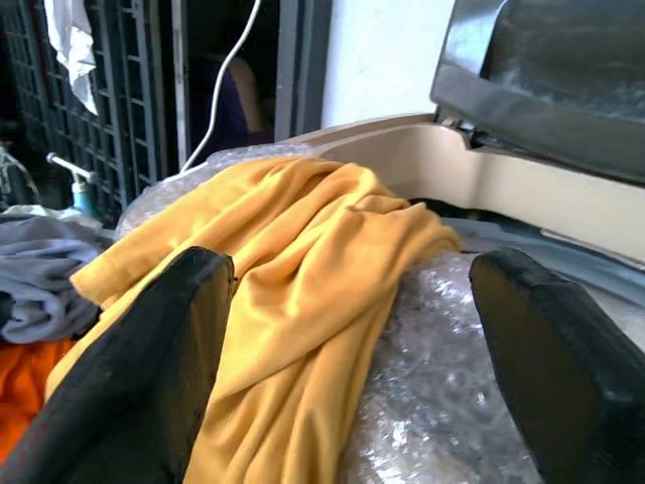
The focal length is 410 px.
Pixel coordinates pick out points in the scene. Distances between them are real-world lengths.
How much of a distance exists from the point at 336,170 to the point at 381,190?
0.097 ft

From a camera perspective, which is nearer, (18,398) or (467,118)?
(18,398)

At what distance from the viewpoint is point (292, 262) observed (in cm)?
16.4

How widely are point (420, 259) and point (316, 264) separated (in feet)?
0.141

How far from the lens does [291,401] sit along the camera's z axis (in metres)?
0.126

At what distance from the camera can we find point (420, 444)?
12.3cm

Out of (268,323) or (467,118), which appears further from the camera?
(467,118)

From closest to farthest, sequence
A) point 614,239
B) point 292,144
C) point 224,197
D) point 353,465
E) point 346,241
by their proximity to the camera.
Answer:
point 353,465 < point 346,241 < point 224,197 < point 292,144 < point 614,239

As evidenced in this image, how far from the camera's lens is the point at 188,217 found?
21.6 cm

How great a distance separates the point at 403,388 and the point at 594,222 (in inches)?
15.72

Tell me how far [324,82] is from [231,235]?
2.403 ft

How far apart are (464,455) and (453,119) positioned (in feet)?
1.459

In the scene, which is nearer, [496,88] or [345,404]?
[345,404]

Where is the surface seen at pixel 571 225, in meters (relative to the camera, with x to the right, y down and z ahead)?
(0.272, -0.010, 0.449)

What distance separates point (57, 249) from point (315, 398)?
47.2cm

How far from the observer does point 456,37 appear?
478 mm

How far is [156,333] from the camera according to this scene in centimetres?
6.3

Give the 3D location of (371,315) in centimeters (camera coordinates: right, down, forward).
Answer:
(1.7, 2.8, 14.5)

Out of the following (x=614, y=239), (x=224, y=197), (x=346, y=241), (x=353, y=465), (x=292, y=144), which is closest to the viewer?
(x=353, y=465)

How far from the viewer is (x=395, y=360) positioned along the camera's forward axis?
141mm

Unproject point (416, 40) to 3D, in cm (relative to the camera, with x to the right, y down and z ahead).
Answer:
(16.0, -33.4, 70.7)

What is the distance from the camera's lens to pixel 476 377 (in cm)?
12.9

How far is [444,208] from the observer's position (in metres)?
0.528
